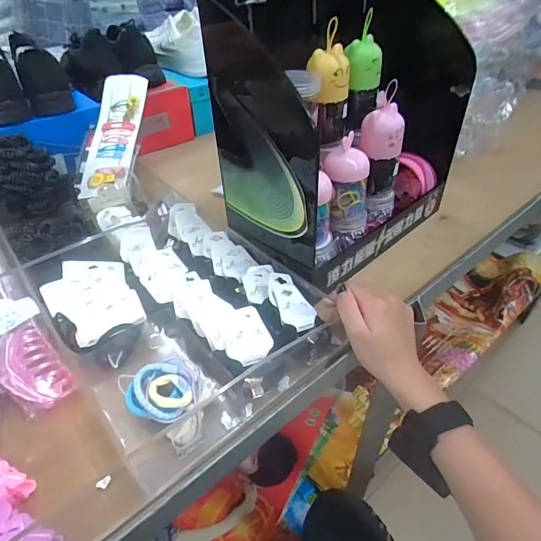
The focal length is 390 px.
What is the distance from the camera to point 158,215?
0.556 m

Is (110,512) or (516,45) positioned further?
(516,45)

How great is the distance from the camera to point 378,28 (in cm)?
60.4

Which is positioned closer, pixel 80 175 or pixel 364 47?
pixel 364 47

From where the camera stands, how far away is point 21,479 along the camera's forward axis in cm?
29.7

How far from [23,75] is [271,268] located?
0.553 metres

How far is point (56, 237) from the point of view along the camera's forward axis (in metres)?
0.497

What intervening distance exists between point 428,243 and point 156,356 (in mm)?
404

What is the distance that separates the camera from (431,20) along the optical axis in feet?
1.783

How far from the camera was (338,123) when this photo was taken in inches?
19.38

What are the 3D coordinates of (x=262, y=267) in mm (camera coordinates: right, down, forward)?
(-9, -4, 461)

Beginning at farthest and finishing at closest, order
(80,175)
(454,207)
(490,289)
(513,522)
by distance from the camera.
(490,289) → (454,207) → (80,175) → (513,522)

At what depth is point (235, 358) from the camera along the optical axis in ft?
1.188

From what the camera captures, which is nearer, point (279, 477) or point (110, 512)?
point (110, 512)

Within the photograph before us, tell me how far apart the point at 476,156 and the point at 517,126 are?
12.75 inches

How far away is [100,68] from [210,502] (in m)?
0.901

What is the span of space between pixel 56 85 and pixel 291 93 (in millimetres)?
554

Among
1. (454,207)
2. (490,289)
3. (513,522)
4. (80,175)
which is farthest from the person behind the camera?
(490,289)

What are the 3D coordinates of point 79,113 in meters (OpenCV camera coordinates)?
(-0.354, -0.292, 0.716)

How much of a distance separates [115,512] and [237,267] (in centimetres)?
27.5

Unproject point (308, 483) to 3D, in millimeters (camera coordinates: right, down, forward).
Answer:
(81, 454, 822)

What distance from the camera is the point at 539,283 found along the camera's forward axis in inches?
49.23

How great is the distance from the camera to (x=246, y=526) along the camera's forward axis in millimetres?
744
